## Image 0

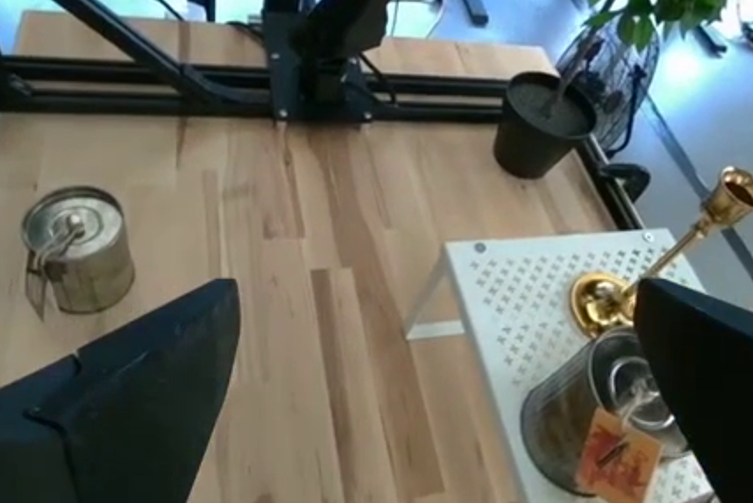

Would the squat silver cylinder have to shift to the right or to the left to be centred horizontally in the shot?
Right.
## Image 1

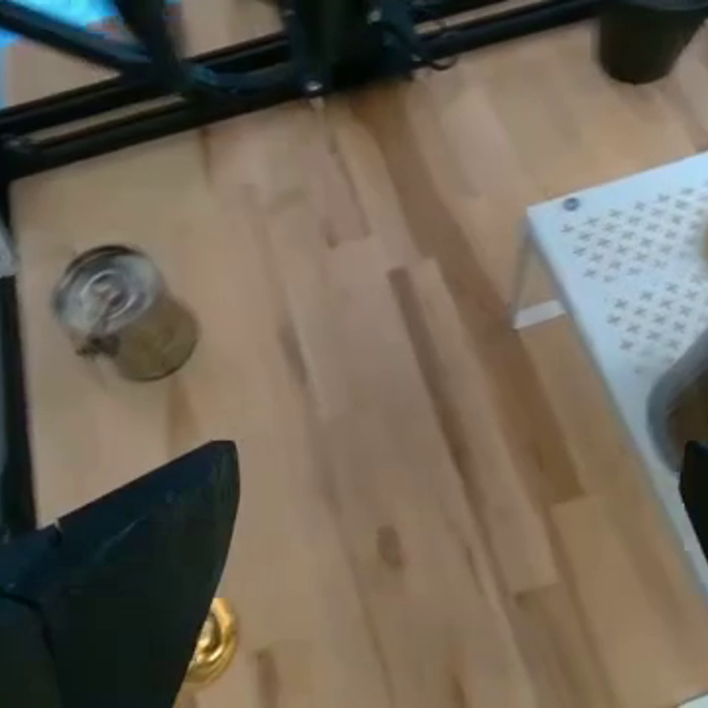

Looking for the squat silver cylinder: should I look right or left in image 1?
Left.
